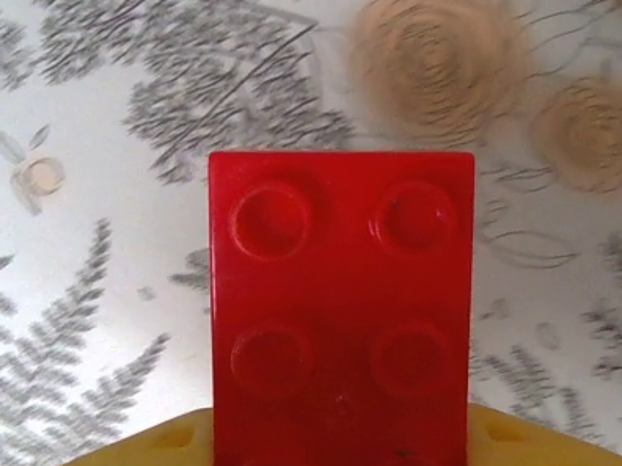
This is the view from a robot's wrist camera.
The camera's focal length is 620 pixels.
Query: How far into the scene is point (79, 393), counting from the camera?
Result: The depth is 5.4 inches.
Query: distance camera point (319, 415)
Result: Maybe 2.9 inches.
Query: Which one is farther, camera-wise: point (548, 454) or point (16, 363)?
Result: That would be point (16, 363).
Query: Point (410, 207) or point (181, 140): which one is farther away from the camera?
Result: Point (181, 140) lies farther out.
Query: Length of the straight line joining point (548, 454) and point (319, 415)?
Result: Straight line: 1.1 inches.
